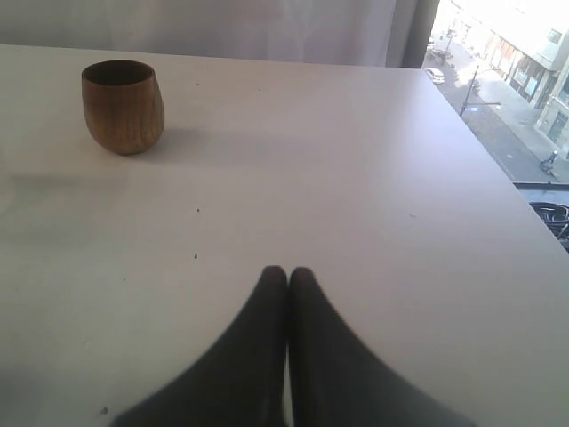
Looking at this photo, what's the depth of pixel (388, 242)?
~14.9 in
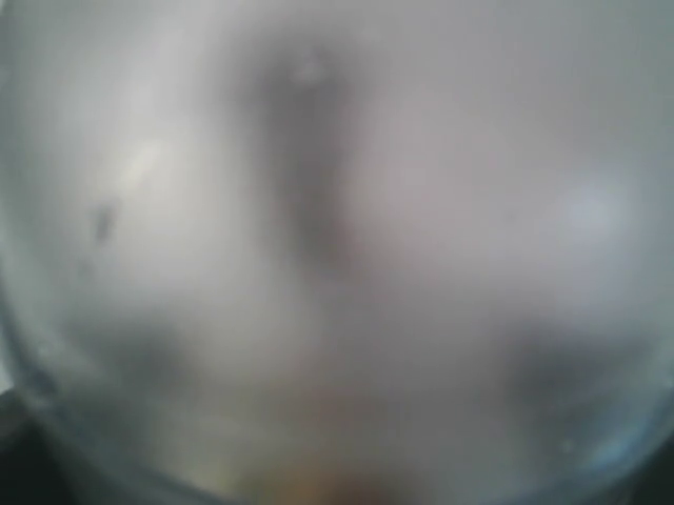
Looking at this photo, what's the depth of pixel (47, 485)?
~2.2 in
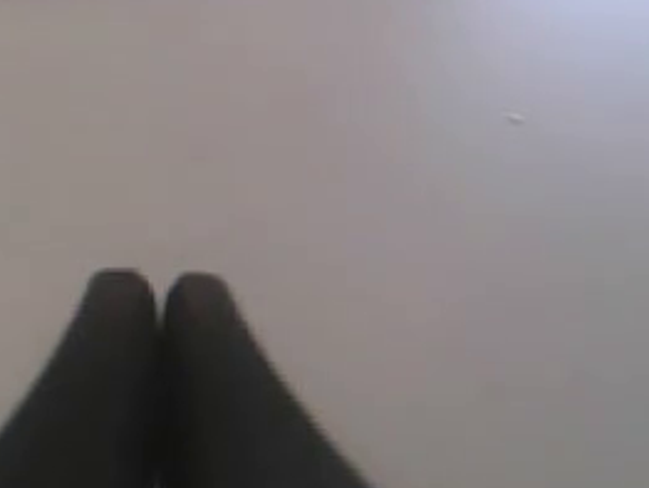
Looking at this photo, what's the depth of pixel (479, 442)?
~12.7 in
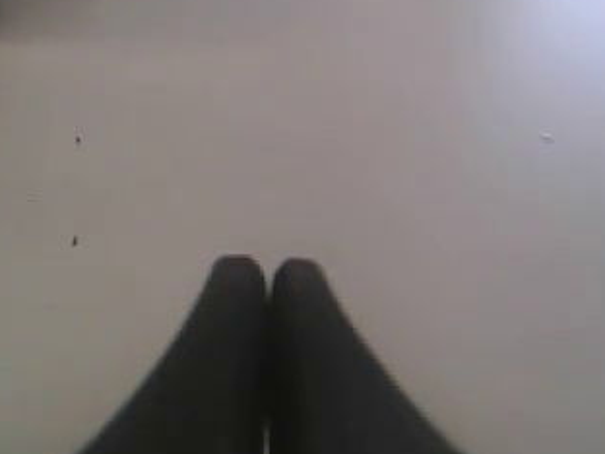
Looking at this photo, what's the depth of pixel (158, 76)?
~16.9 in
